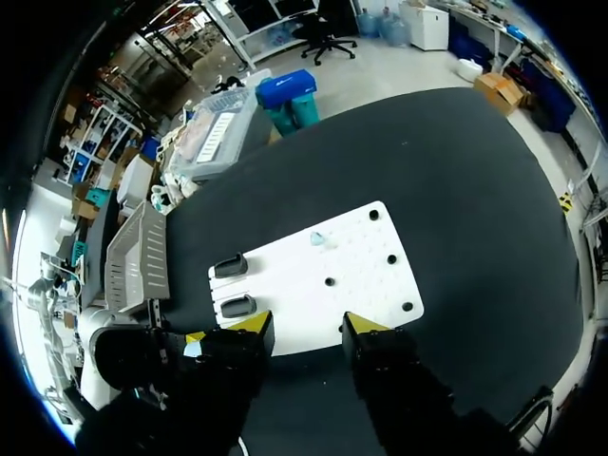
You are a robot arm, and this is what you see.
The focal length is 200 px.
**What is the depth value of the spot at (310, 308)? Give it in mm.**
Estimated at 246 mm.

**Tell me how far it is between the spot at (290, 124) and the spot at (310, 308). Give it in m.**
Estimated: 1.290 m.

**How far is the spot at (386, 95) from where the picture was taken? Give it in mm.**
The spot at (386, 95) sits about 1203 mm away.

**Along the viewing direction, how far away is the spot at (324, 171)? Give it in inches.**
Close to 11.8 in.

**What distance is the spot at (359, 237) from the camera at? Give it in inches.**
Roughly 9.8 in.

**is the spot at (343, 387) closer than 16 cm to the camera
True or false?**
False.

